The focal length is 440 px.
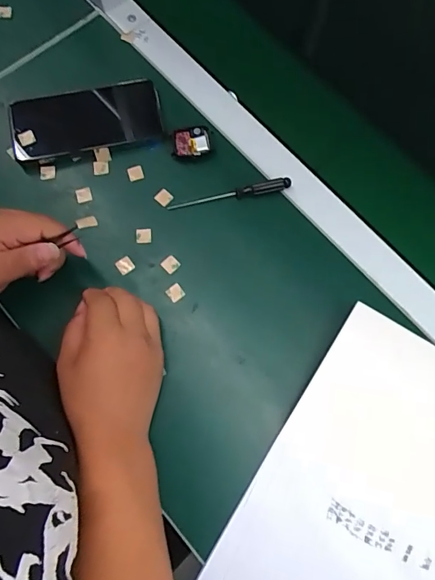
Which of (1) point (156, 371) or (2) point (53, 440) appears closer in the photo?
(2) point (53, 440)

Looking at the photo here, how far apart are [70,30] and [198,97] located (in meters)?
0.185

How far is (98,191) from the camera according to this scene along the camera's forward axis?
0.482 meters

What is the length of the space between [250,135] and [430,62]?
1.171ft

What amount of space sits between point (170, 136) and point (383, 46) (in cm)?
39.1

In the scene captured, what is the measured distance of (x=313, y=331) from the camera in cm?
43.0

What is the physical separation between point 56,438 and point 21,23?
0.538 meters

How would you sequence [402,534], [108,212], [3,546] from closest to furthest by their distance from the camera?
[3,546] < [402,534] < [108,212]

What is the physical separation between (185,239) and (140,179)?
8.8 cm

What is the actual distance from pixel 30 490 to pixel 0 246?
8.19 inches

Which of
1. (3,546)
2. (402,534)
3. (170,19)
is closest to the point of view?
(3,546)

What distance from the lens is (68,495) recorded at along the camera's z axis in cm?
29.7

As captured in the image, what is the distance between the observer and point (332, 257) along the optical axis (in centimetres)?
45.7

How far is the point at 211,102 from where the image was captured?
0.503 m

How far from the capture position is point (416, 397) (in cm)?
40.9

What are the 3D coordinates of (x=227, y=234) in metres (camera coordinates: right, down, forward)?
(0.010, -0.060, 0.465)

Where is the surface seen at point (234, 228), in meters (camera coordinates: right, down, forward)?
(0.018, -0.066, 0.466)

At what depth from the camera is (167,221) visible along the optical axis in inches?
18.44

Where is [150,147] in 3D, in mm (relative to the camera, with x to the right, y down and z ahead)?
(-74, -159, 483)

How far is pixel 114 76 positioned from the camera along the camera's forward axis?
50.9 cm

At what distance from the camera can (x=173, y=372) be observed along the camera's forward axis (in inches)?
16.78

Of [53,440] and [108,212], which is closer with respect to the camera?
[53,440]

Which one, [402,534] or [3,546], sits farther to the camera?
[402,534]
